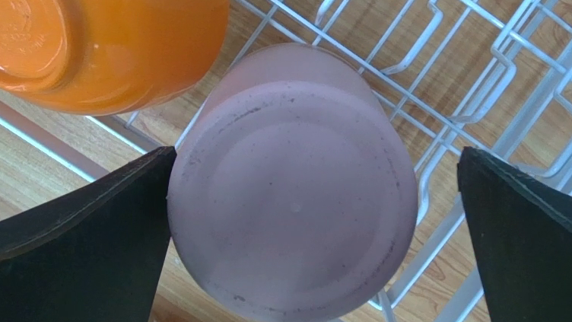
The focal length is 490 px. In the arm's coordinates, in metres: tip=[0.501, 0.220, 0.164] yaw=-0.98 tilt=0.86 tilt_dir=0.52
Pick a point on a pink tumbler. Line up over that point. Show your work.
Pink tumbler: at (291, 184)
Spot straight below the gripper: (318, 158)
Offset right in the picture: about -0.009 m
Offset up in the picture: about -0.001 m
Picture right, in the arm's axes = (cos(yaw), sin(yaw)) = (cos(-0.98), sin(-0.98)) = (0.557, -0.830)
Picture up, in the arm's axes = (-sin(yaw), cos(yaw)) = (0.830, 0.557)
Move = offset right * picture right + offset up * picture up = -0.009 * (0.557, -0.830) + (-0.001) * (0.830, 0.557) = (-0.006, 0.007) m
New position = tip + move = (0.501, 0.220) + (-0.006, 0.007) = (0.495, 0.227) m
Length of the move = sqrt((-0.006)^2 + 0.007^2) = 0.009 m
Lined up already (within 0.02 m)? 0.009 < 0.02, so yes
